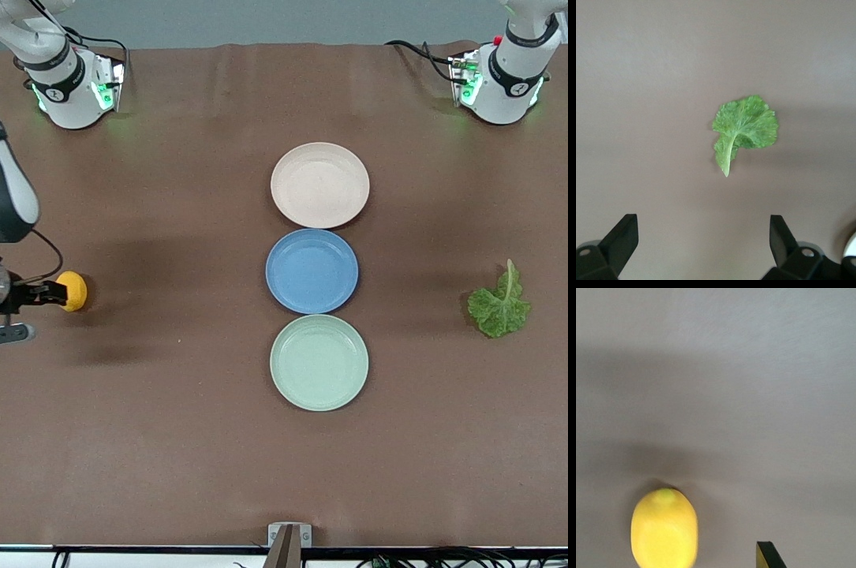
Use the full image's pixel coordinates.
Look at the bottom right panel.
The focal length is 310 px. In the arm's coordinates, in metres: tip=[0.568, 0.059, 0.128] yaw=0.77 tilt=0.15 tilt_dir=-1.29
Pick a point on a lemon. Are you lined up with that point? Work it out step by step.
Lemon: at (664, 536)
Going straight down, the gripper lands at: (681, 462)
Offset right in the picture ≈ -0.013 m
Offset up in the picture ≈ -0.048 m
Picture right, in the arm's axes = (cos(yaw), sin(yaw)) = (cos(0.77), sin(0.77)) = (0.718, 0.696)
Picture up, in the arm's axes = (-sin(yaw), cos(yaw)) = (-0.696, 0.718)
Move = offset right × picture right + offset up × picture up = -0.013 × (0.718, 0.696) + (-0.048) × (-0.696, 0.718) = (0.024, -0.044) m
Target = tip + move = (0.568, 0.059) + (0.024, -0.044) = (0.592, 0.015) m
Length of the move = √(0.024² + (-0.044)²) = 0.050 m
Lined up (within 0.02 m)? 0.050 ≥ 0.02, so no
